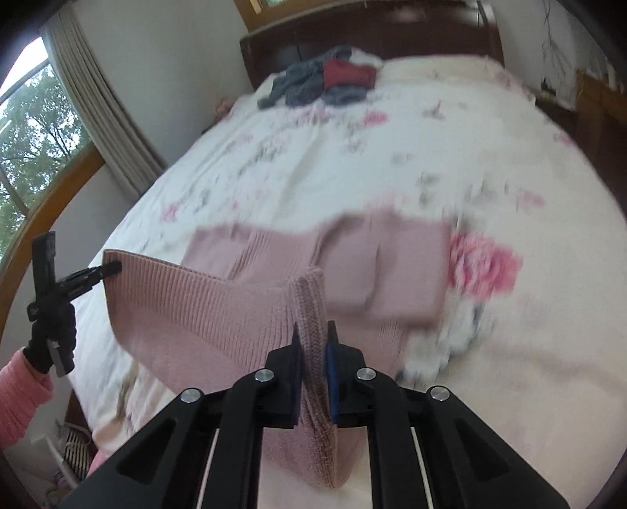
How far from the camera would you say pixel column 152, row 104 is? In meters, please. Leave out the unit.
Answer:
1.079
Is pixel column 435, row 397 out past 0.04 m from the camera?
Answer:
yes
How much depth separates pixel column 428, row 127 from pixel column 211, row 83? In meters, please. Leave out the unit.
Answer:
0.945
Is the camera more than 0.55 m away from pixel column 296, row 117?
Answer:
yes
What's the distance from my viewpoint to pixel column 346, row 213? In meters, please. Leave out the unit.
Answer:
0.371
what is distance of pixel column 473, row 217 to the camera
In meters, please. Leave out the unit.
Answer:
0.285
